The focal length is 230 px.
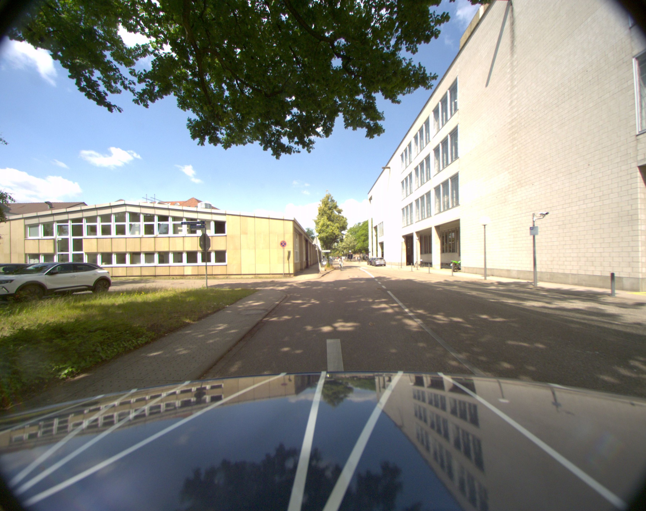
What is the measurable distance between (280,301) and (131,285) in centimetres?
1323

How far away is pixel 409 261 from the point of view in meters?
40.2

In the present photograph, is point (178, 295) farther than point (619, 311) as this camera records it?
Yes

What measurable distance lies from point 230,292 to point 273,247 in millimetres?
8293

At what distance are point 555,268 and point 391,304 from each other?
33.7ft

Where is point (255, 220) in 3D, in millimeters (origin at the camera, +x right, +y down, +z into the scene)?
(-5813, -3145, 19117)

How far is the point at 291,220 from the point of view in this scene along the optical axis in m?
19.0

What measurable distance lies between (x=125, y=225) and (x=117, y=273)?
6623 millimetres

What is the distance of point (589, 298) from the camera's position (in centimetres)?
840

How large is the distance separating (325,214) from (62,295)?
1062 inches

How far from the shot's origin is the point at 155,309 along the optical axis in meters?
6.72

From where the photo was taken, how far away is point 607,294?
352 inches

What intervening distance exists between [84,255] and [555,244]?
3333 cm

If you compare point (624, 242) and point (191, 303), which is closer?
point (191, 303)

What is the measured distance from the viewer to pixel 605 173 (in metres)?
9.52

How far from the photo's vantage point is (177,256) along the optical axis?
19864 millimetres

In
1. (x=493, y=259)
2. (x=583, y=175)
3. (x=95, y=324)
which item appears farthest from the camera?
(x=493, y=259)

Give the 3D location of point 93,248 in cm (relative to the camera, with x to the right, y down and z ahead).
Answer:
(-1969, -82, 1931)

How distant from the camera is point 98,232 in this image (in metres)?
19.5

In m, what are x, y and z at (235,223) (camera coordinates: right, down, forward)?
(-7.52, -2.92, 19.14)

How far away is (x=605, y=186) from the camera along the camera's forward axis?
9.53 meters

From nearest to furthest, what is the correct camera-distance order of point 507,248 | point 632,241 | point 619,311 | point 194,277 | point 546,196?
point 619,311, point 632,241, point 546,196, point 507,248, point 194,277
